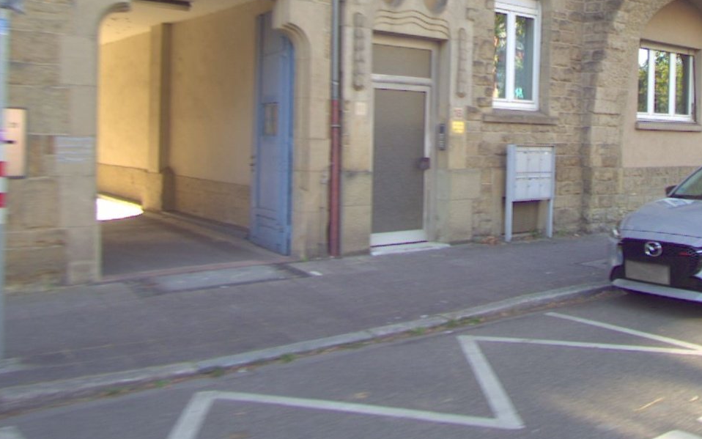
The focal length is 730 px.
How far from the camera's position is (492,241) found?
996 centimetres

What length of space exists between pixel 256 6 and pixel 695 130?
8.16 metres

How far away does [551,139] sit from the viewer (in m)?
10.8

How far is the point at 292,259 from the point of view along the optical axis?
27.9ft

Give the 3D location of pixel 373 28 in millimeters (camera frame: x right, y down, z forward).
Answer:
(280, -2325, 9102)

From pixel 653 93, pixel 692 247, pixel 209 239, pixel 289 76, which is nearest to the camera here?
pixel 692 247

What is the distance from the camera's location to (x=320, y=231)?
8.72m

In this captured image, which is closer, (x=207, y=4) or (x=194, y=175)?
(x=207, y=4)

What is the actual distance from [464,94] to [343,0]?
7.20 feet

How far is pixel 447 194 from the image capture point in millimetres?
9833

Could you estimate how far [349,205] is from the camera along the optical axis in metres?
8.84

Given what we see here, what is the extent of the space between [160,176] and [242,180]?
2.66m

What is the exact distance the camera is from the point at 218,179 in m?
11.1

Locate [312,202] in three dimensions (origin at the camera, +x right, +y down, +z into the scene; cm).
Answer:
(-44, -19, 863)

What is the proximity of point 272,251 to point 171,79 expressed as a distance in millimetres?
4829

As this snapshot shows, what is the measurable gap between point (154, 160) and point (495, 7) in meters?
6.35

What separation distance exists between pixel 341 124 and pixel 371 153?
2.34ft

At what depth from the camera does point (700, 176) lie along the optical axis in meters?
7.74

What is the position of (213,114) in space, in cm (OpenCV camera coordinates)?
(-207, -154, 1122)

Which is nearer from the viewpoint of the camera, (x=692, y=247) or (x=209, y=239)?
(x=692, y=247)

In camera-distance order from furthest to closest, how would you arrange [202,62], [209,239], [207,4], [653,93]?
[653,93]
[202,62]
[207,4]
[209,239]

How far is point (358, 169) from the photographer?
29.1ft

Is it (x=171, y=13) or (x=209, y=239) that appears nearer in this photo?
(x=209, y=239)
